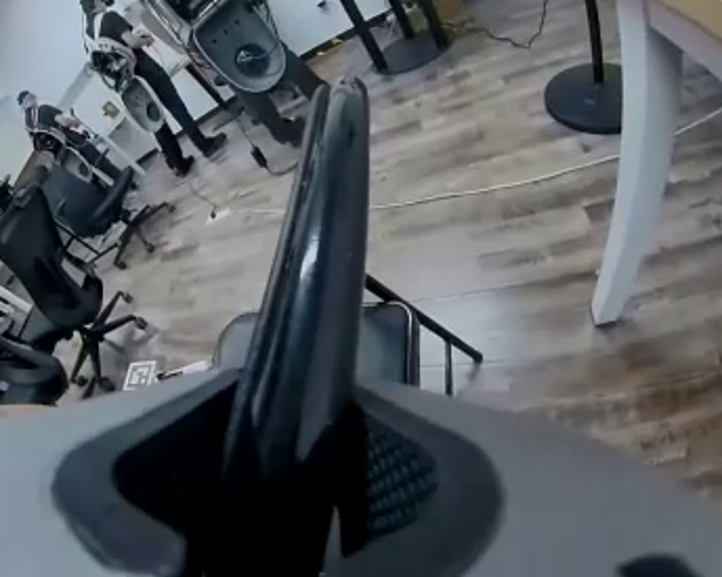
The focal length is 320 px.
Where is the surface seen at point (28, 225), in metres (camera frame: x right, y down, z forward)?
(-1.456, -0.209, 0.901)

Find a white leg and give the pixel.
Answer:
(641, 147)

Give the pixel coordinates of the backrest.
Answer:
[389, 345]

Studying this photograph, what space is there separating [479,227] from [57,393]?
1743mm

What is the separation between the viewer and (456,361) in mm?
837

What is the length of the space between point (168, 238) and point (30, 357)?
1.26 metres

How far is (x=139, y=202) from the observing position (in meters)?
2.72

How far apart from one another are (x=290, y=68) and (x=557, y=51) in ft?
4.38

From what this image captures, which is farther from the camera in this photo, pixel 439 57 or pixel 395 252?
pixel 439 57

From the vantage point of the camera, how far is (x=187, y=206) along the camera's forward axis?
2051mm

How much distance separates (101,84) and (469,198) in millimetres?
4270

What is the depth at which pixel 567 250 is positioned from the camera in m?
0.83

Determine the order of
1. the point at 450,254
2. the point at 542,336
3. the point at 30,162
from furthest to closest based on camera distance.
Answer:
the point at 30,162 > the point at 450,254 > the point at 542,336

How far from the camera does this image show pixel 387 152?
1.34 meters

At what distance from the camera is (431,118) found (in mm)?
1313

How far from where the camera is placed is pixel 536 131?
103.0cm

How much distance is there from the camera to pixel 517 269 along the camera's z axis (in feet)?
2.85

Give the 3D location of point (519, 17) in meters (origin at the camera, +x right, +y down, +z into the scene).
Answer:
(1.010, -1.460, 1.381)

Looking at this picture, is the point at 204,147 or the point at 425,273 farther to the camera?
the point at 204,147
